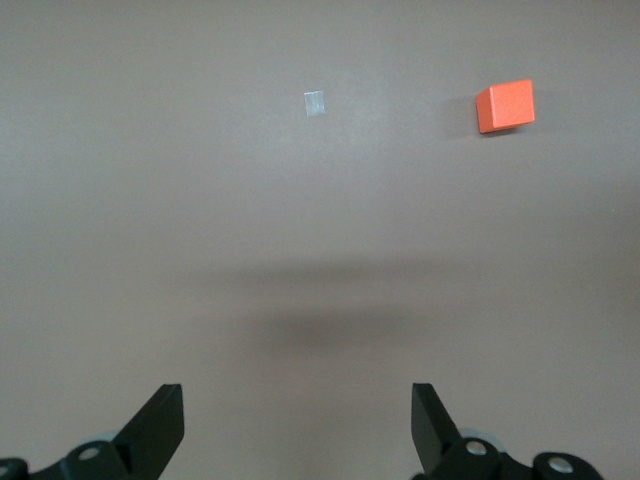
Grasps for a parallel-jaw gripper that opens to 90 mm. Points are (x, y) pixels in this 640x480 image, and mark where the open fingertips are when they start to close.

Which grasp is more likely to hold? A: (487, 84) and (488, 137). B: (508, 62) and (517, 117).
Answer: A

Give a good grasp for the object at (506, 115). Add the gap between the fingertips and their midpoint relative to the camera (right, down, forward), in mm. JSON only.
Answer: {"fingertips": [[500, 75], [501, 142]], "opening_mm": 81, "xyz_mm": [222, -168, 480]}

